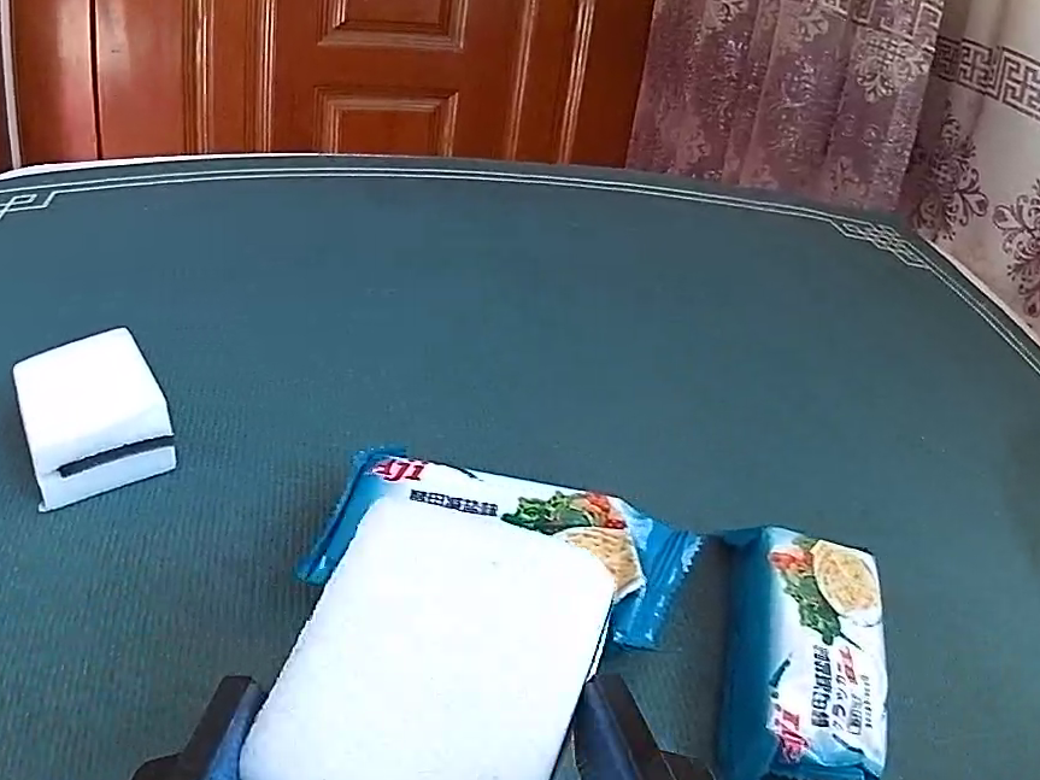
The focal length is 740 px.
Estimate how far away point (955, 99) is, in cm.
48.6
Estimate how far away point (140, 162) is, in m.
0.433
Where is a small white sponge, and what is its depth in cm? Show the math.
Location: (406, 742)
Edge pixels: (297, 642), (564, 739)
Size in pixels = √((564 − 297)² + (739 − 642)²) = 284 px
Actual size ≈ 4.3 cm
Distance from the camera = focal length × actual size ÷ size in pixels = 740 × 4.3 ÷ 284 = 11.2 cm
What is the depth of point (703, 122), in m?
0.645
